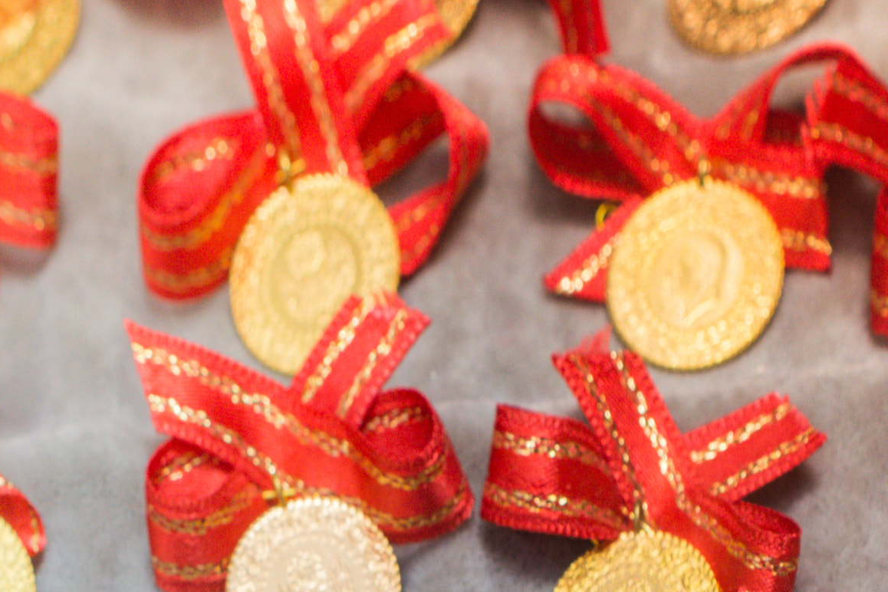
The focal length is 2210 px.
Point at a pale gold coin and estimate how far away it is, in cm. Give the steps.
Pixel: (307, 264)
Edge pixels: (248, 347), (366, 185)
Apparent size = √((366 − 248)² + (347 − 185)²) = 200 px
Real size ≈ 2.0 cm
Depth = focal length × real size / apparent size = 2210 × 2.0 / 200 = 22.1 cm
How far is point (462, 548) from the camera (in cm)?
20.9
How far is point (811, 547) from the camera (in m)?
0.205
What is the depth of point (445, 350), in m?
0.219
